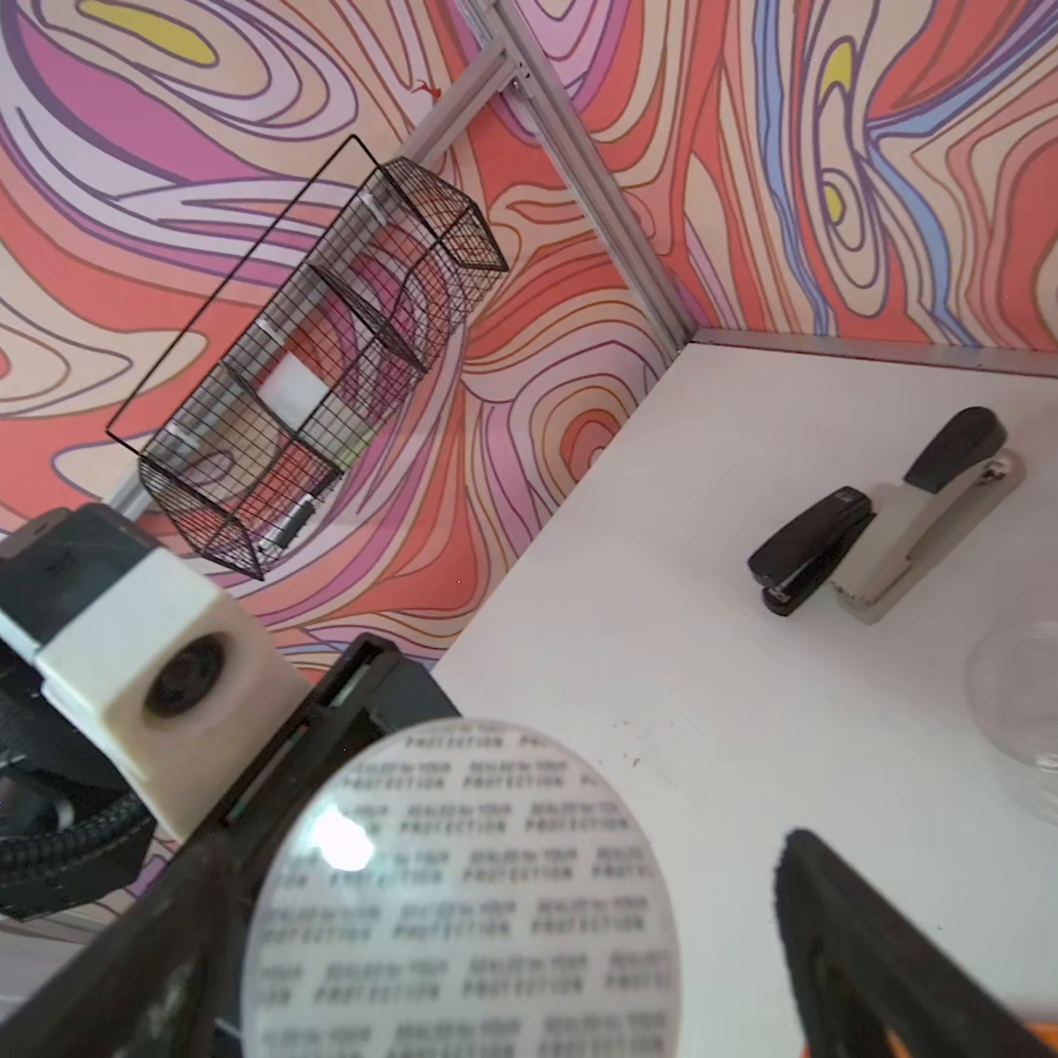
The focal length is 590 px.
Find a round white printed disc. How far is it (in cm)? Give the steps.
Position in the image: (462, 927)
Edge pixels: (263, 888), (665, 888)
Size in the image = 665 − 263 = 402 px
Physical size ≈ 5.3 cm
Distance from the camera = focal length × physical size ÷ size in the image = 590 × 5.3 ÷ 402 = 7.8 cm
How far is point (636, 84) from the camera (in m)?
0.577
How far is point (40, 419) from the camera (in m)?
0.552
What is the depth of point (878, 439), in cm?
51.6
